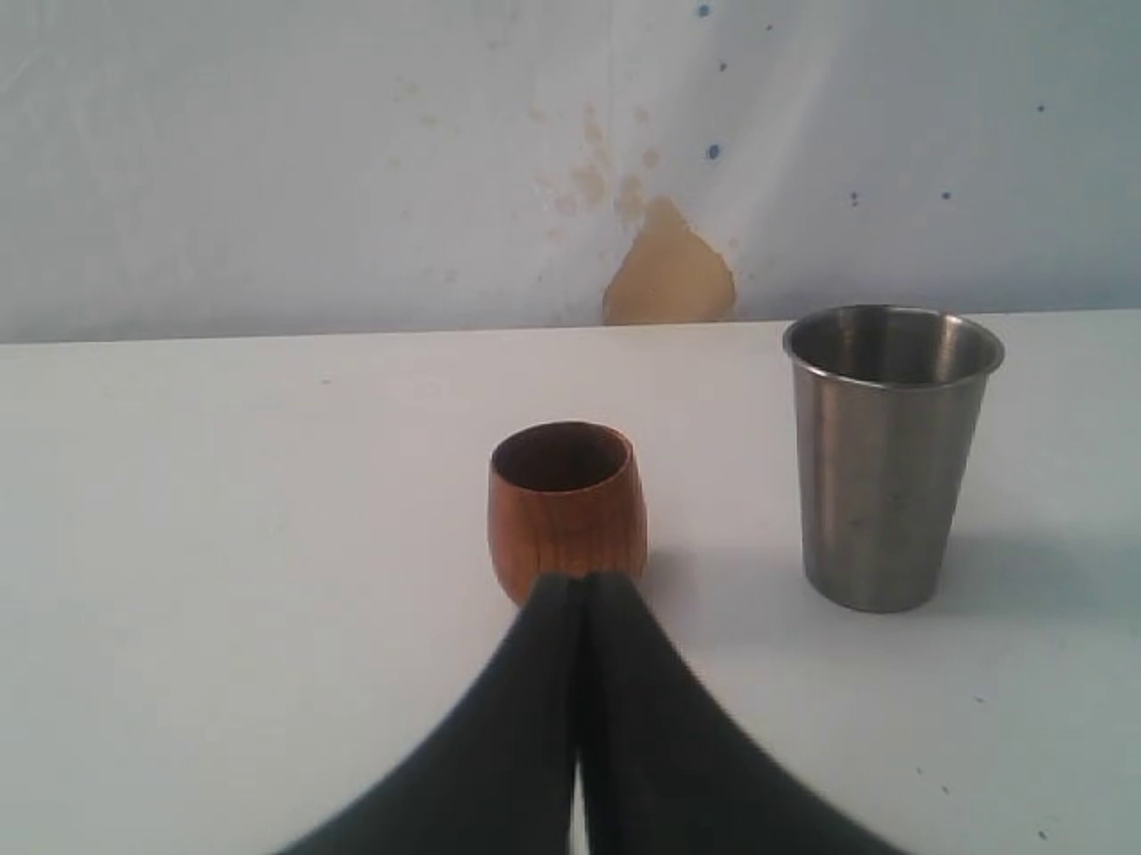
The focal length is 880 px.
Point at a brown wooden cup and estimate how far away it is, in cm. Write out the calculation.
Position in the image: (566, 508)
Opposite edges: (487, 523), (643, 492)
Span in the image = sqrt((643 - 487)^2 + (523 - 492)^2) = 159 px
Actual span: about 7.4 cm
Distance = focal length * actual span / span in the image = 880 * 7.4 / 159 = 41.0 cm
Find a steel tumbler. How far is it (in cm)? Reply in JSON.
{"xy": [886, 455], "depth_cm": 35.7}
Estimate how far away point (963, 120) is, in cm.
69.3
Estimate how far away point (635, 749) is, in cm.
7.5
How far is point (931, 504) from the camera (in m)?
0.37
